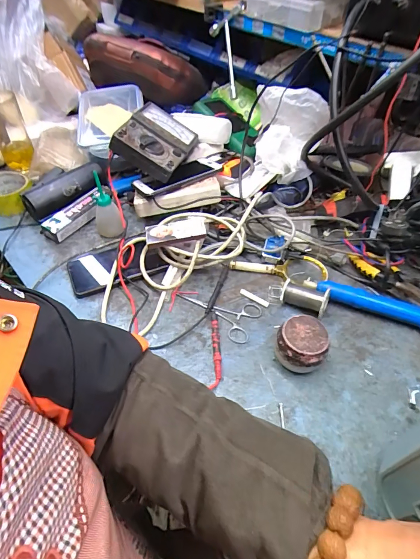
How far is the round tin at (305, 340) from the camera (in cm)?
42.9
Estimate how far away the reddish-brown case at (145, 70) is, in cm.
78.1
